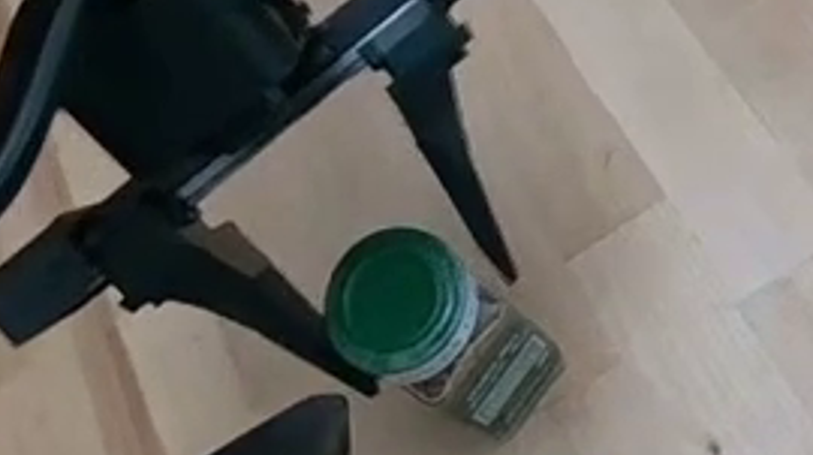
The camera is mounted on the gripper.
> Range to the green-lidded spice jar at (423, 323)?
Roughly 11.0 in
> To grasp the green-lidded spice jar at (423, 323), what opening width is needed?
Roughly 1.5 in
